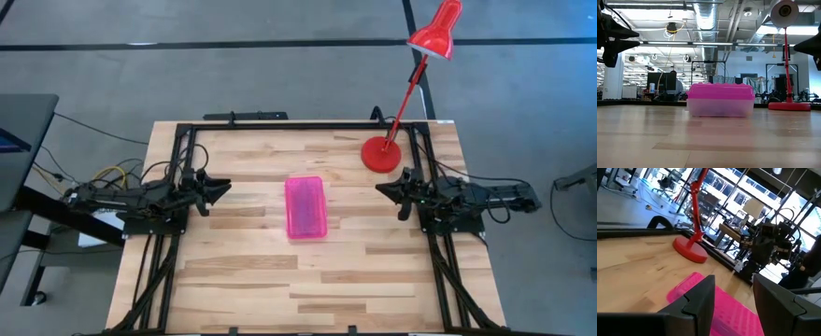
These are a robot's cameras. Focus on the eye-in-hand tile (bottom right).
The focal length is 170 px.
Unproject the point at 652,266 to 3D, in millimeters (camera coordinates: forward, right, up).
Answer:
(448, -148, -39)

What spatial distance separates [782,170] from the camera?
3850 millimetres

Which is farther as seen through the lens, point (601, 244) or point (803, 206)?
point (803, 206)

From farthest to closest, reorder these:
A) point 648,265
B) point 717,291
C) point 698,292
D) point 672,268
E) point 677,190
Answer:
point 677,190 → point 672,268 → point 648,265 → point 717,291 → point 698,292

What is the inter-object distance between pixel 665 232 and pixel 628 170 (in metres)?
4.296

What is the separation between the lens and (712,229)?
386.8 centimetres

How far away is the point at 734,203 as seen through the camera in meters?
3.966

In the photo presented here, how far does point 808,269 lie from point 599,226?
238.9 centimetres

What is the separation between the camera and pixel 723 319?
308 mm

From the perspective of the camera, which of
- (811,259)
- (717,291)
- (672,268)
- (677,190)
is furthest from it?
(677,190)

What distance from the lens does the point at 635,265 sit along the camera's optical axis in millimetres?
412

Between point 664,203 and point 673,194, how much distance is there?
35.1 centimetres

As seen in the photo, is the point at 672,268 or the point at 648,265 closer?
the point at 648,265

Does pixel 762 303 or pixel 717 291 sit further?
pixel 717 291

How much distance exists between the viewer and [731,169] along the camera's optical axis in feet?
13.127

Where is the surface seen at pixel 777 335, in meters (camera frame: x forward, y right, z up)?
(0.070, 0.030, -0.037)

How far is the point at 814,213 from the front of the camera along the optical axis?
144.48 inches

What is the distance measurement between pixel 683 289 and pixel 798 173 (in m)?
4.471

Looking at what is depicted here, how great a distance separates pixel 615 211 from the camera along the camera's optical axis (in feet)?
9.235

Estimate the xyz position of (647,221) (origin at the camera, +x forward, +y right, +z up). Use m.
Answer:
(3.193, -1.148, 0.571)

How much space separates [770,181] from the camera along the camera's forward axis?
154.25 inches

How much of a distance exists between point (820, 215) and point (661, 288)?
14.103 feet

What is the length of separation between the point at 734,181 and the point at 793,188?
140.7 centimetres
